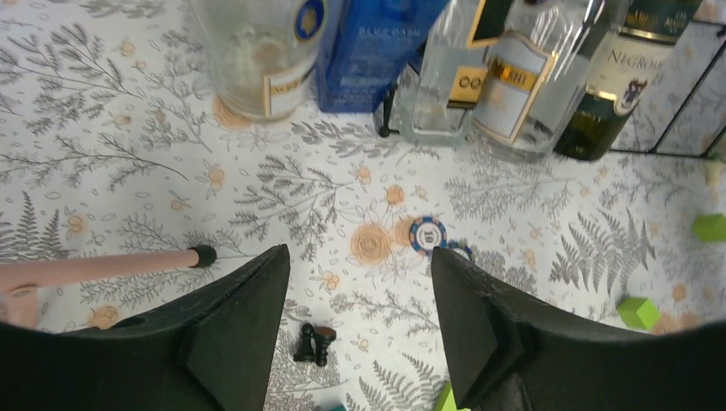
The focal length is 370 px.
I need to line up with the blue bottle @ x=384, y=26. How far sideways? 15 millimeters to the right
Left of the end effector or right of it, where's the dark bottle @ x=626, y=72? right
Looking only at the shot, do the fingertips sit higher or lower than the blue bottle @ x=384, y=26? lower
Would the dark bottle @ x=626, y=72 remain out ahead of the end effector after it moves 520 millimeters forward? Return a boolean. false
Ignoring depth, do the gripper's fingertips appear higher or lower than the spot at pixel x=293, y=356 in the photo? higher
